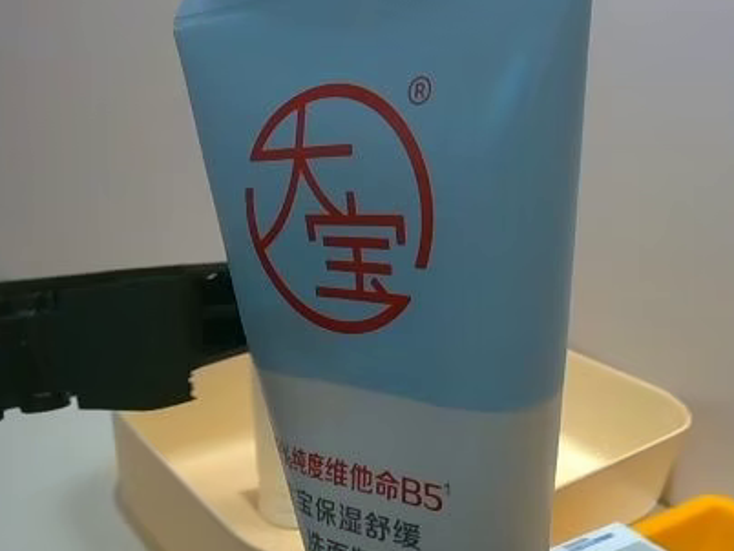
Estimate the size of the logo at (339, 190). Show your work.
Actual span ≈ 3.5 cm
Edge pixels: (339, 84), (339, 331)
Span in the image = 331 - 84 = 247 px
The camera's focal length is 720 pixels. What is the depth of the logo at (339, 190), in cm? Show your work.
Depth = focal length * actual span / span in the image = 720 * 3.5 / 247 = 10.2 cm
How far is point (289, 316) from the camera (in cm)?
11.5
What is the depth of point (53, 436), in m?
0.53
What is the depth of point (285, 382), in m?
0.12
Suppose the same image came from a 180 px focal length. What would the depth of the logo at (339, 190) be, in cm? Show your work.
Depth = focal length * actual span / span in the image = 180 * 3.5 / 247 = 2.6 cm
